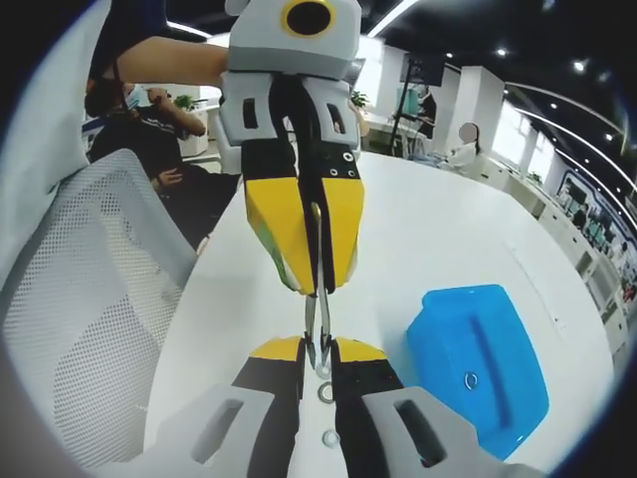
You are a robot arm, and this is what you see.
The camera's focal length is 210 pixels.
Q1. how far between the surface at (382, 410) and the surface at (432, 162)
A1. Best guess: 91.6 inches.

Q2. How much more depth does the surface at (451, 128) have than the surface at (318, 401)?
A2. Something like 121.0 inches.

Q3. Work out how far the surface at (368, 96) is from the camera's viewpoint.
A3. Looks like 123.0 inches.

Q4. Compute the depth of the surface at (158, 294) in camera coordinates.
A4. It's 7.0 inches away.

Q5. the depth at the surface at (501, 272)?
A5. Approximately 10.6 inches.

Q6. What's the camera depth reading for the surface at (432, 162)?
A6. Somewhere near 73.3 inches.

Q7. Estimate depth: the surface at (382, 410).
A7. 1.8 inches or so.

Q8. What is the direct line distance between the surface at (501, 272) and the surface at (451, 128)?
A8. I get 174.6 inches.

